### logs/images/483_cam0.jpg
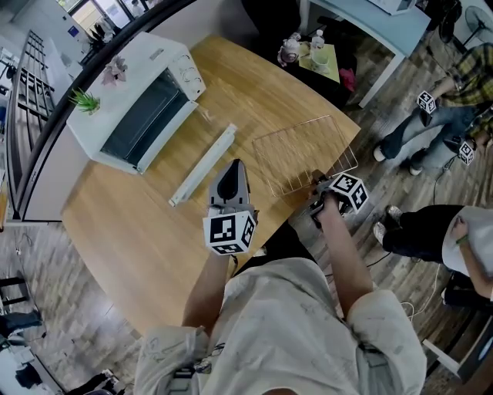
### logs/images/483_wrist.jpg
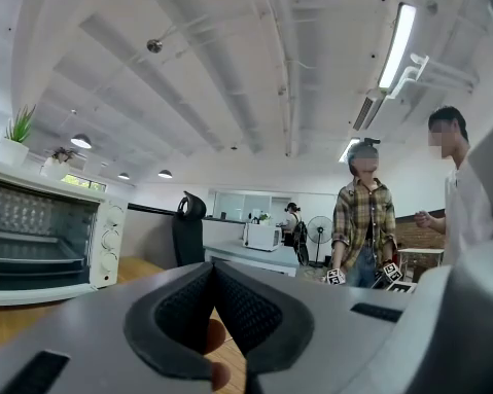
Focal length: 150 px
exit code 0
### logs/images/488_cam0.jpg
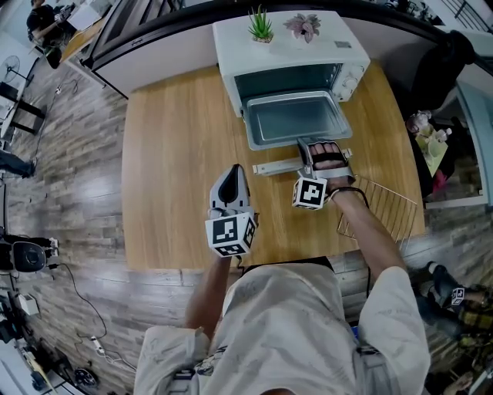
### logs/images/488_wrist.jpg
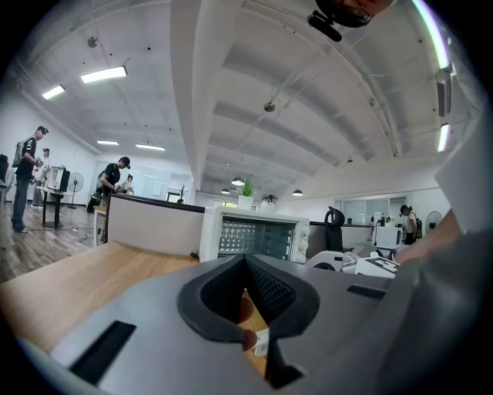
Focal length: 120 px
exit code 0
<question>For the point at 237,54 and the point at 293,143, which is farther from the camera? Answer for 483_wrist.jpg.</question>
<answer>point at 293,143</answer>
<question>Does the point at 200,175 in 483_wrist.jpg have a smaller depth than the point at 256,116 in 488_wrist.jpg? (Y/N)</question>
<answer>N.</answer>
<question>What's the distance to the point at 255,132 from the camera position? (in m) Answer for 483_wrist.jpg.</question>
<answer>4.51</answer>
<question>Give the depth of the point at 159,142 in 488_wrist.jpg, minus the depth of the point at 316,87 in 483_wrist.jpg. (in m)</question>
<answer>1.39</answer>
